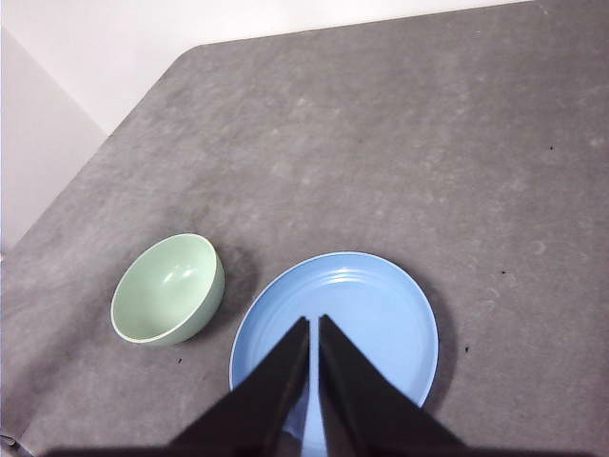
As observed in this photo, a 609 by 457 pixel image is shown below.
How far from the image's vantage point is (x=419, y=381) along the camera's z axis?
357 millimetres

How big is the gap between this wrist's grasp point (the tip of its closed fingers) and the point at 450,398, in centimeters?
27.9

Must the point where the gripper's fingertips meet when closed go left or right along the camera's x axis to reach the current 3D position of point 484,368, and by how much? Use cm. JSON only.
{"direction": "right", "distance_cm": 14.1}

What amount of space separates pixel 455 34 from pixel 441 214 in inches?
13.33

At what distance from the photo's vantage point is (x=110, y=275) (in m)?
0.620

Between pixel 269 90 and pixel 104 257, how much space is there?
38.8 centimetres

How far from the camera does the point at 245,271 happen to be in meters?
0.524

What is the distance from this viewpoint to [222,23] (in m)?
0.928

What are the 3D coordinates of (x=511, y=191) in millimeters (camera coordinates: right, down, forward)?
(207, -37, 447)

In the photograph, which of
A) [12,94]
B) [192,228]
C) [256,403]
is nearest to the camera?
[256,403]

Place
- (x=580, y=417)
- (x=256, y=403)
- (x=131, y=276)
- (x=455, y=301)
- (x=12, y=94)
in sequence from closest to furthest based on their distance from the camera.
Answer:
(x=256, y=403)
(x=580, y=417)
(x=455, y=301)
(x=131, y=276)
(x=12, y=94)

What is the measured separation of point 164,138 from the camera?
2.620 feet

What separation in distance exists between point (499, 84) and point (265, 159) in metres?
0.331

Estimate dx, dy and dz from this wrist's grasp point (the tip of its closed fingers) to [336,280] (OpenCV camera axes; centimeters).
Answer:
(2.5, 2.7, 33.1)

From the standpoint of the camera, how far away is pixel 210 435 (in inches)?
2.71

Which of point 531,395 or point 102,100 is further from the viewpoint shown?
point 102,100

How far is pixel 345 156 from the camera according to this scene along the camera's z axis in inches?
22.76

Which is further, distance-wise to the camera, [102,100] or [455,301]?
[102,100]

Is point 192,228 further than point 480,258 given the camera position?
Yes

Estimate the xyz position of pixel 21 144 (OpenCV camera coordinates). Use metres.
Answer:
(-0.845, -0.241, 1.250)

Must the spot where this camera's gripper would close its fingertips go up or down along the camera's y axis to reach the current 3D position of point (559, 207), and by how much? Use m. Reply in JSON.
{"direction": "up", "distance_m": 0.049}

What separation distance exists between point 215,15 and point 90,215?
0.498m

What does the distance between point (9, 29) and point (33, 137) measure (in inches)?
11.55

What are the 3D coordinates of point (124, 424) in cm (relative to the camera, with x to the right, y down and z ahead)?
(-20.0, 21.0, 45.8)

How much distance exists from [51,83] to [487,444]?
54.75 inches

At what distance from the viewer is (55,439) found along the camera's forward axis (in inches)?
18.91

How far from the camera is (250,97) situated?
769mm
